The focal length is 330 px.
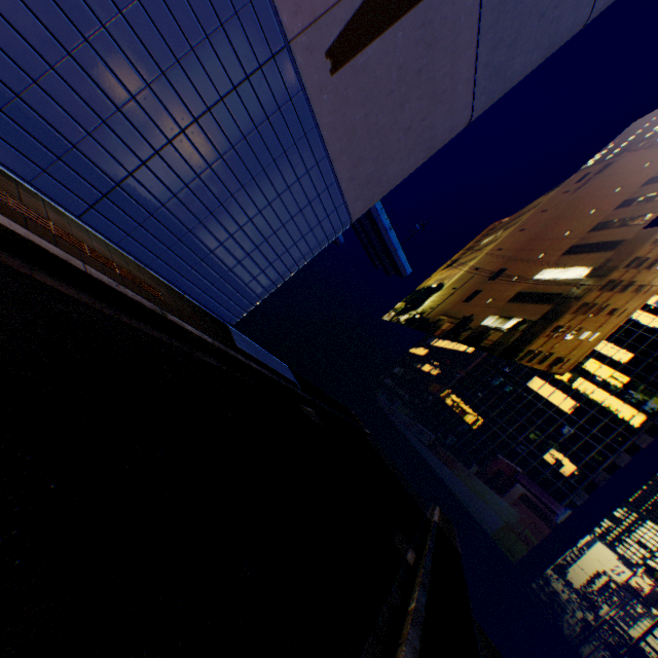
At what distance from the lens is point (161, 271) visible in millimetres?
6879

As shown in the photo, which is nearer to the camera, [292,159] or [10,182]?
[10,182]

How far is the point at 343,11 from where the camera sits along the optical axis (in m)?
5.64

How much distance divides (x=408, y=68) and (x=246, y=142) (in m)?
4.03

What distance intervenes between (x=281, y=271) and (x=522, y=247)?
1467 inches

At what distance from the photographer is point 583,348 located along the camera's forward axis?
19.2 m

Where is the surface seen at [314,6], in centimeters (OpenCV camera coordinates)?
(-24, -523, 534)

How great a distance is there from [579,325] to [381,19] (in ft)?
71.6

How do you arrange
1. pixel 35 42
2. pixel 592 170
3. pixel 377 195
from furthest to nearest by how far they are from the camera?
pixel 592 170
pixel 377 195
pixel 35 42

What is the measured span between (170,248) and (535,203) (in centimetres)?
5417

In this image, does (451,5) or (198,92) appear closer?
(198,92)

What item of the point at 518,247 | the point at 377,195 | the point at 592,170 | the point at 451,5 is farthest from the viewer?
the point at 592,170

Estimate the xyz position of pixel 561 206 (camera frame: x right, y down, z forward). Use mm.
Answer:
(27627, -14576, 39031)

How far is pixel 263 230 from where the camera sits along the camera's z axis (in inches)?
303

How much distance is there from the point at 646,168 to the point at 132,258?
4561cm

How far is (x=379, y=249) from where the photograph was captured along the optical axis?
74062 mm

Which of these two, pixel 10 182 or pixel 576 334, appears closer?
pixel 10 182

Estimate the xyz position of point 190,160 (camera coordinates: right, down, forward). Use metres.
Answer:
(-2.43, -2.95, 5.78)

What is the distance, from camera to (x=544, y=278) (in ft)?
93.7

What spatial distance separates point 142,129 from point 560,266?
32.5m

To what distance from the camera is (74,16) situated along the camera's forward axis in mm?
3961

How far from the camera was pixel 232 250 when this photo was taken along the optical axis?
7559 millimetres

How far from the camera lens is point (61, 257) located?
13.3 ft
